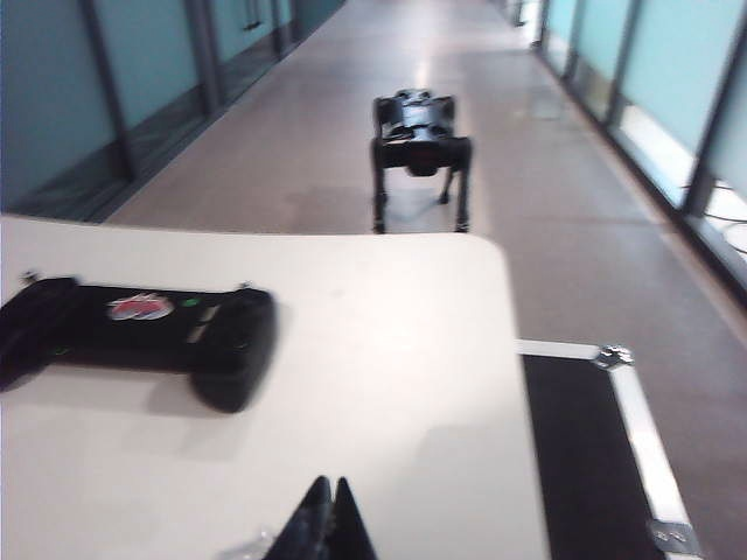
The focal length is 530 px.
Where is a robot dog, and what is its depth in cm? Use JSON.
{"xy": [419, 145], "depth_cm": 155.8}
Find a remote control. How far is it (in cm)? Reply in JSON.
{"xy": [153, 328], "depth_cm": 40.6}
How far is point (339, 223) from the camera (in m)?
2.067
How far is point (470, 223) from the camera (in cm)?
205.5
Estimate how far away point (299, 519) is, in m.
0.077
